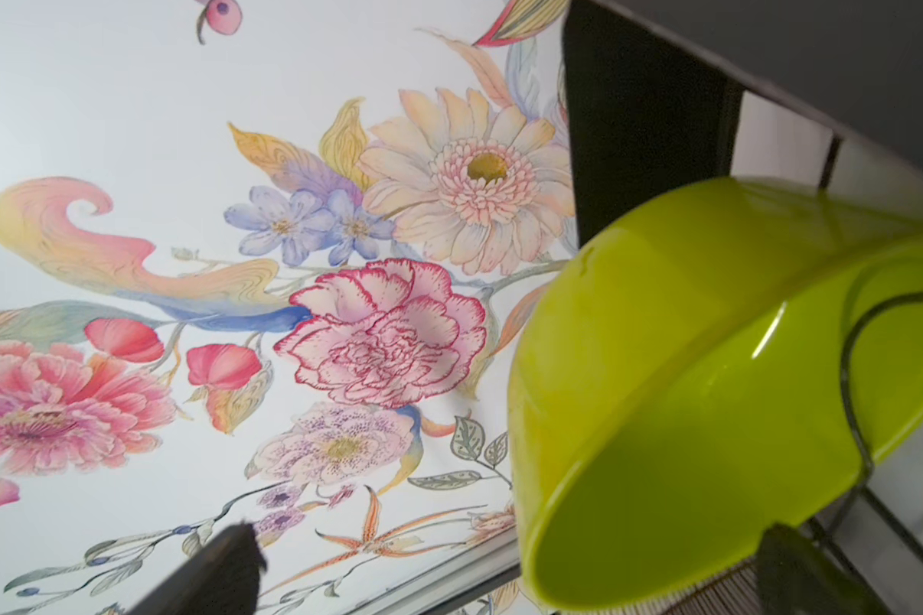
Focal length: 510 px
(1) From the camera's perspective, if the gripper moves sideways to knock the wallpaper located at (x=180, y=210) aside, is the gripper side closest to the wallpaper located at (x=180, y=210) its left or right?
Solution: Left
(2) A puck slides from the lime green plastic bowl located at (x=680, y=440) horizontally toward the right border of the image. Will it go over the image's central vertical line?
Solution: No
